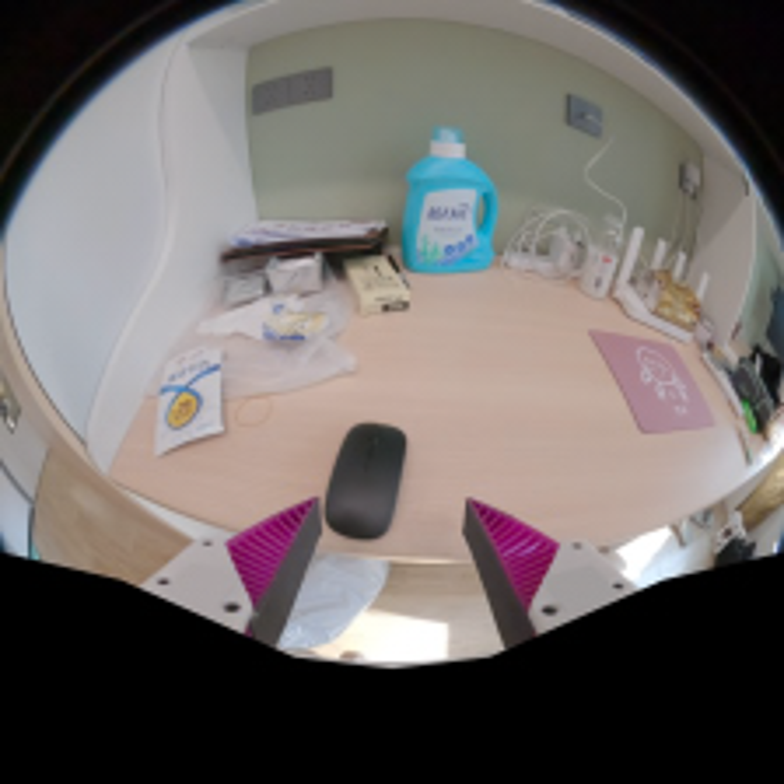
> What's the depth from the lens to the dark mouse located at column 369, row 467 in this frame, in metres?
0.246 metres.
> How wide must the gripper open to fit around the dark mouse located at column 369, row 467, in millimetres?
The dark mouse located at column 369, row 467: about 51 millimetres.
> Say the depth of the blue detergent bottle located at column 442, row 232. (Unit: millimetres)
The depth is 464 millimetres.
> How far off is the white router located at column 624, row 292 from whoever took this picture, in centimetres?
48.2 centimetres or so.
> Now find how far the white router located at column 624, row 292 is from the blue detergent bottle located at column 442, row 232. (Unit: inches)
They're about 16.3 inches apart.
